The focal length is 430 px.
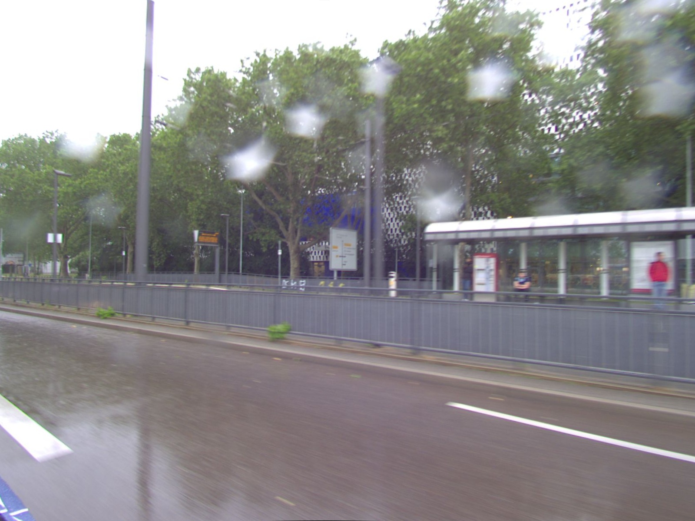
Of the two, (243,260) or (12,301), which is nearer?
(12,301)

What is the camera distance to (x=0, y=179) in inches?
2255

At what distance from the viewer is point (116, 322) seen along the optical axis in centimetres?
1070

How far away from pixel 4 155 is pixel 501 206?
67.3 m

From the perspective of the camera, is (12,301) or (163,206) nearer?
(12,301)

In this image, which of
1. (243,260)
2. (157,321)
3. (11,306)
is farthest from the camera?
(243,260)

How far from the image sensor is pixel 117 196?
1688 inches

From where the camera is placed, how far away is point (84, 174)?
53488mm

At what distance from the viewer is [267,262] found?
179 feet

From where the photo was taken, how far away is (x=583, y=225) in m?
14.9

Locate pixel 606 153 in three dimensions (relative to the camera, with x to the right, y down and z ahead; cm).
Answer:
(1386, -560, 2392)

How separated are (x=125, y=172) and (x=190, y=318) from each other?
36616 mm

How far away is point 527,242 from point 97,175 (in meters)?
48.6

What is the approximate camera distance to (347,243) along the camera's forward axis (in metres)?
34.5

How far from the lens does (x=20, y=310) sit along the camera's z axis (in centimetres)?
1400

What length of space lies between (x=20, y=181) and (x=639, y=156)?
70500 mm

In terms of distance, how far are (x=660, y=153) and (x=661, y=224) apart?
16.9m

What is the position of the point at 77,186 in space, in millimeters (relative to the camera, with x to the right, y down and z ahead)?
(-32109, -8540, 49982)

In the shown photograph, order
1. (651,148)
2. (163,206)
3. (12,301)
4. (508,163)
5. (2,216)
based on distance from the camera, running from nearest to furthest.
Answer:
(12,301) < (651,148) < (508,163) < (163,206) < (2,216)

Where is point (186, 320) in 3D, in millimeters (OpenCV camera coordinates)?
(-3646, 1317, 9624)

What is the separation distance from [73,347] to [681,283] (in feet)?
64.4

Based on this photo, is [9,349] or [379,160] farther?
[9,349]

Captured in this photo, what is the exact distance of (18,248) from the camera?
240ft
